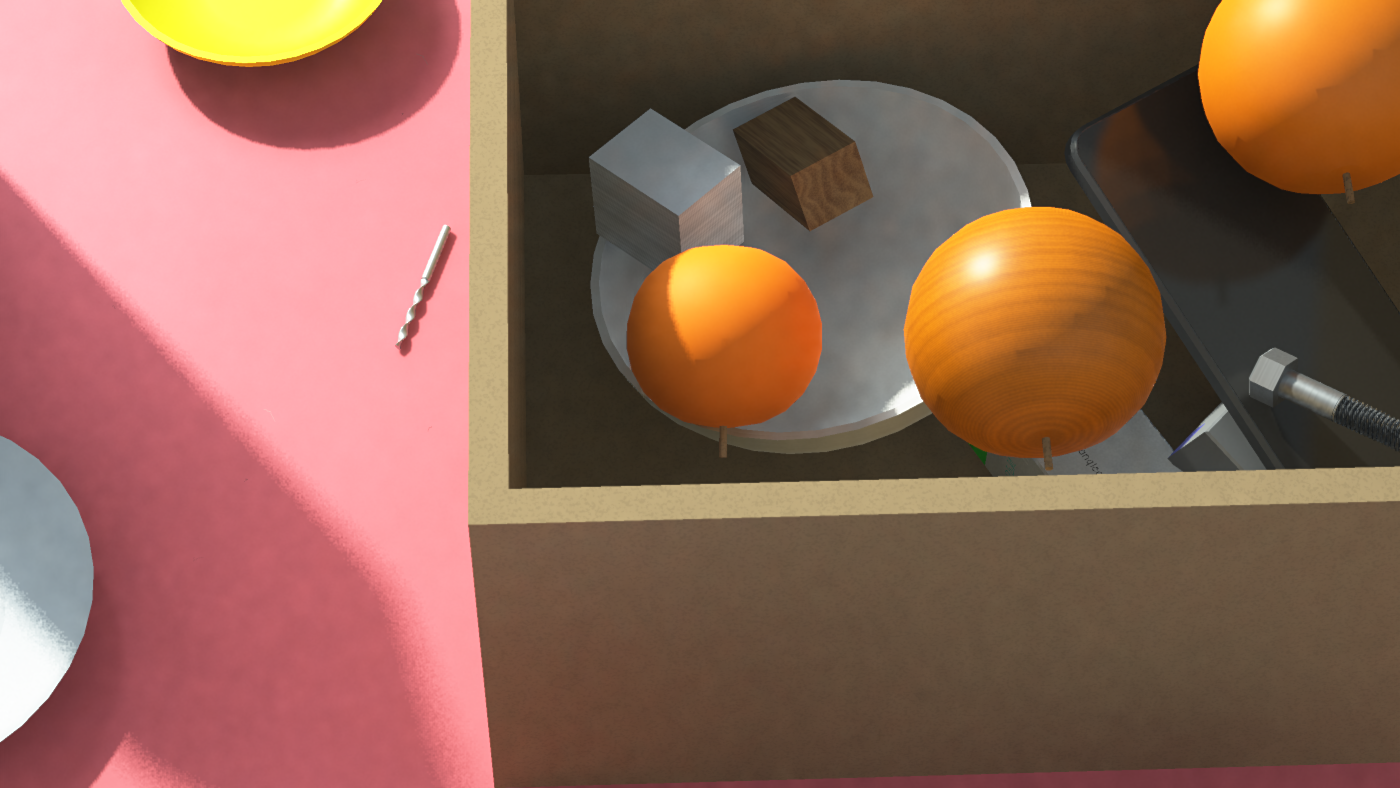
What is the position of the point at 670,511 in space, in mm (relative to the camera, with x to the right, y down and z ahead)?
(-8, 33, 850)

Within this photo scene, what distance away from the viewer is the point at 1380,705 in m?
0.963

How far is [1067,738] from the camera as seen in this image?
974 mm

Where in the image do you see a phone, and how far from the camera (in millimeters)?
(1245, 273), 1007 millimeters

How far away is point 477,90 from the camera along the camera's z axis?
0.931 meters

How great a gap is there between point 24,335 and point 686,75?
0.837 ft

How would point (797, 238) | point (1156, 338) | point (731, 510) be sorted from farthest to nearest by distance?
point (797, 238) → point (1156, 338) → point (731, 510)

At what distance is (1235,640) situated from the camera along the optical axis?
0.922m

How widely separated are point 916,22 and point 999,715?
253 mm

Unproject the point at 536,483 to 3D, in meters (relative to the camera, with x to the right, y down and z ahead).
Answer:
(-0.057, 0.031, 1.049)

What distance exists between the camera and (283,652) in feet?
3.330

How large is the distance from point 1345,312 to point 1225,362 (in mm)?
51

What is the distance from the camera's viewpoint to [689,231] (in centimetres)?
100.0

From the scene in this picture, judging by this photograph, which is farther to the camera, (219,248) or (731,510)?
(219,248)

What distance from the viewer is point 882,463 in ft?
3.463

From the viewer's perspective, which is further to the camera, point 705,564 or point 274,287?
point 274,287

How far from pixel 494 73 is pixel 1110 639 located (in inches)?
10.12

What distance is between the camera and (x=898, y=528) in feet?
2.812
